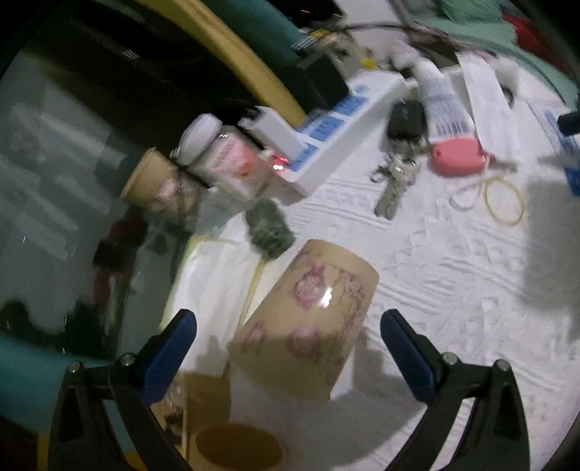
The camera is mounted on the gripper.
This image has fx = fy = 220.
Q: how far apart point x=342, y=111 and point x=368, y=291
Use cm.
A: Around 19.3 cm, point to point.
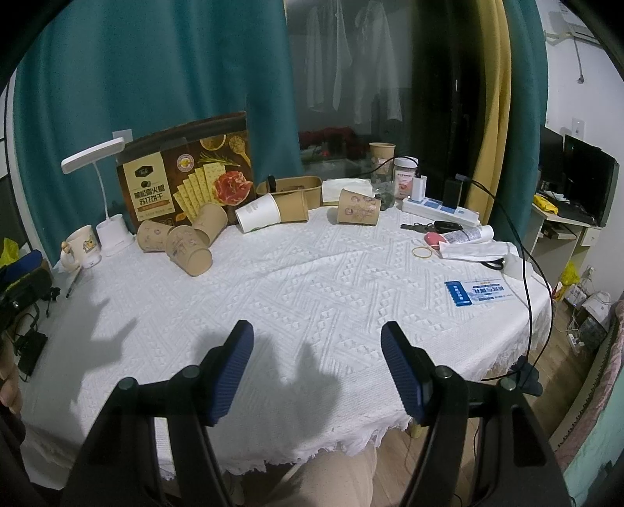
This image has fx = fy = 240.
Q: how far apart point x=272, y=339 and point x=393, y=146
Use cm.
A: Around 58.5 cm, point to point.
